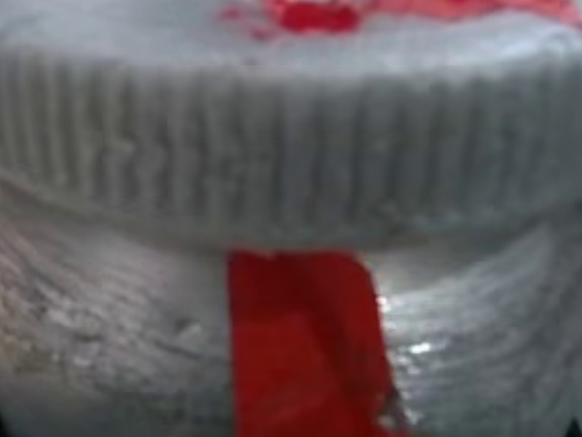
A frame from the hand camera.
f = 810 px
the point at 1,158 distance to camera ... 5.4 cm
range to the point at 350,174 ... 5.3 cm
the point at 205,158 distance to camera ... 5.2 cm
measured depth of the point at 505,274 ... 6.1 cm
